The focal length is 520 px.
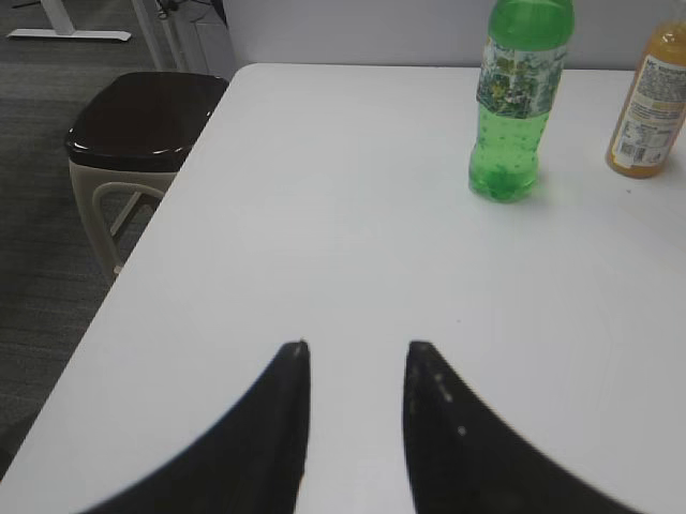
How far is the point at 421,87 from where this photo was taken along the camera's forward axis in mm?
615

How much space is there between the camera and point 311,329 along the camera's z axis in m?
0.395

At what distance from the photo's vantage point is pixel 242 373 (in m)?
0.373

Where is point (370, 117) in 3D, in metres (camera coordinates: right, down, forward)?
(0.026, -0.137, 0.579)

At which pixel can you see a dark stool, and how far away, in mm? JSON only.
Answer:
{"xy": [139, 123], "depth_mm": 878}

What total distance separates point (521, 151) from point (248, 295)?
0.256m

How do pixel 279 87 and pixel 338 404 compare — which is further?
pixel 279 87

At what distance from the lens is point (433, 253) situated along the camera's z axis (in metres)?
0.440

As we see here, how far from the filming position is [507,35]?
37.6 cm

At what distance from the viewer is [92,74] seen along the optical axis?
205.9cm

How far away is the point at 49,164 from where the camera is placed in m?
1.683

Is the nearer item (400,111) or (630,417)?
(630,417)

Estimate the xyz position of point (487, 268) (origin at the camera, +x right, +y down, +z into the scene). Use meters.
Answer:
(0.114, 0.022, 0.427)

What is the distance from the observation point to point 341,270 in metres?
0.433

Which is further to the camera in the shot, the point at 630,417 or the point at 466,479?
the point at 630,417

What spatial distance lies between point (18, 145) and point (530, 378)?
1903 mm

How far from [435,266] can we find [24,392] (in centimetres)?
108.6

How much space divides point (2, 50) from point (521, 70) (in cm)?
253.9
